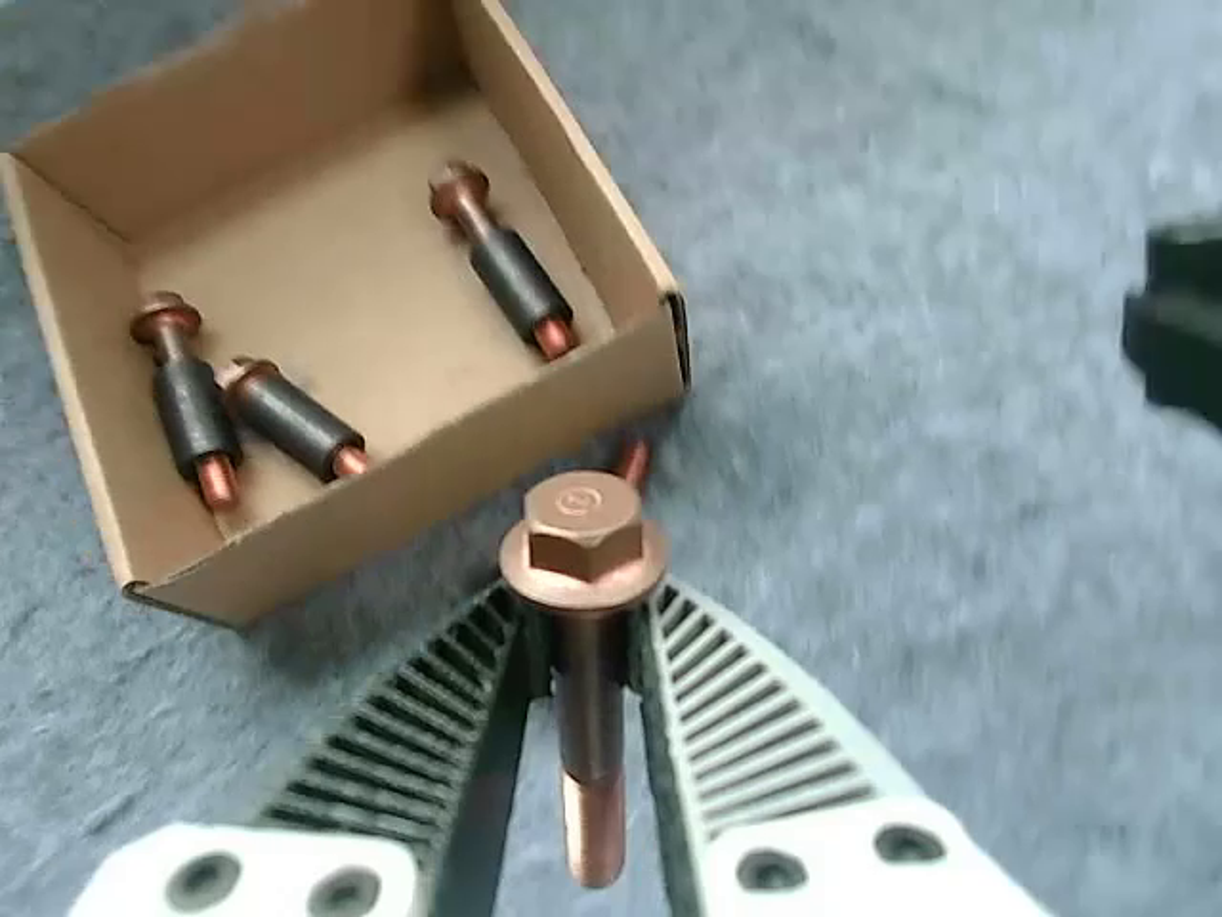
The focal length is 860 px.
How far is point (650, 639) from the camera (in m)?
0.110
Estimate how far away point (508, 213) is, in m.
0.286
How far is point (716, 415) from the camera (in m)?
0.253
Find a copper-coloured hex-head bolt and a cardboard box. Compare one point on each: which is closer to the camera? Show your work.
Copper-coloured hex-head bolt: pixel (583, 554), depth: about 10.9 cm
Cardboard box: pixel (249, 176), depth: about 30.1 cm
Compare the depths: 10.9 < 30.1
Closer to the camera: copper-coloured hex-head bolt
